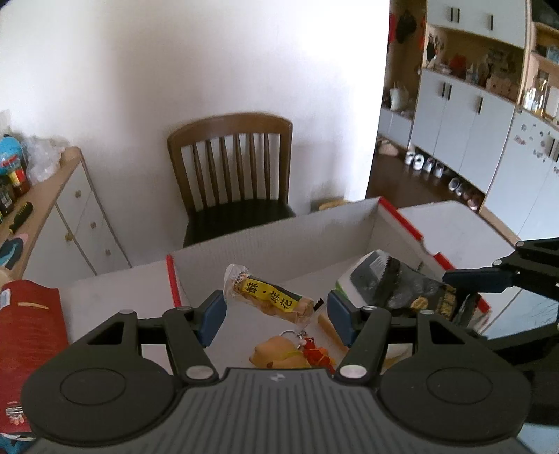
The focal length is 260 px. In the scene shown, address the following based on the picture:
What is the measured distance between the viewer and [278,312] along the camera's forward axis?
5.62 inches

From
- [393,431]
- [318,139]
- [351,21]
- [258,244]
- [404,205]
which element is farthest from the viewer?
[404,205]

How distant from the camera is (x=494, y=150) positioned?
1392 mm

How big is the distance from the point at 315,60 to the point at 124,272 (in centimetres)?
93.8

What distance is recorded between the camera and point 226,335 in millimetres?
298

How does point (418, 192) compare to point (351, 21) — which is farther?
point (418, 192)

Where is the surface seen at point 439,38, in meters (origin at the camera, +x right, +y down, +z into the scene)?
(1.500, -1.797, 1.542)

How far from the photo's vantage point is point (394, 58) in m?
2.172

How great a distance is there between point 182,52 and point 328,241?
782 millimetres

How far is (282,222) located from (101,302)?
11.67 inches

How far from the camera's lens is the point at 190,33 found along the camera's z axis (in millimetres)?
629

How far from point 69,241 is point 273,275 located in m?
0.623

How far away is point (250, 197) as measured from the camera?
3.559 ft

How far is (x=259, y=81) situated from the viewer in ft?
2.715

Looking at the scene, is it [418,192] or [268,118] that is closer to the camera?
[268,118]

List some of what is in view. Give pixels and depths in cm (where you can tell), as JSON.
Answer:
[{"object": "wooden chair", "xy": [234, 168], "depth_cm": 99.4}, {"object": "red bag", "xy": [31, 332]}, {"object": "black packet", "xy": [412, 290], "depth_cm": 15.3}, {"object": "yellow label", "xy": [267, 296], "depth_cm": 14.7}, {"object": "white table", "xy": [454, 227], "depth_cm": 44.6}, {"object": "open red box", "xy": [276, 244], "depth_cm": 30.6}]

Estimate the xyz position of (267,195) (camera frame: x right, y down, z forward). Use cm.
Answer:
(-3.9, -15.5, 107.6)

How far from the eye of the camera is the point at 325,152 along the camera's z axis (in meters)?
1.127
